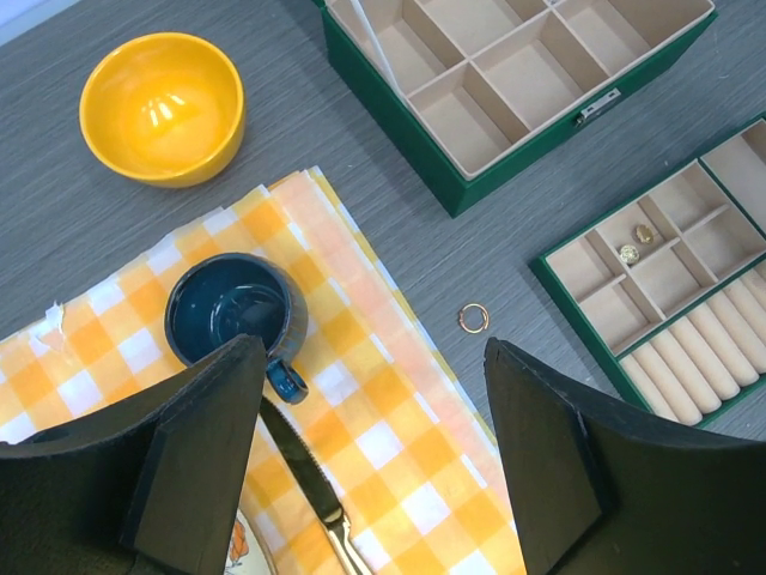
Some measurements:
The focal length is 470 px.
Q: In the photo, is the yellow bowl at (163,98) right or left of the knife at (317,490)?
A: Left
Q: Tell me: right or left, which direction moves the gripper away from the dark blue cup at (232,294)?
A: Right
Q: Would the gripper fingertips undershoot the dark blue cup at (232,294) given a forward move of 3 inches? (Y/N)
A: Y
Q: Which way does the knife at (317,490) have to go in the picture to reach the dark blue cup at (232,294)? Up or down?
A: Up
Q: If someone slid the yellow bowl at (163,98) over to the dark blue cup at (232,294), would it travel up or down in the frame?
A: Down
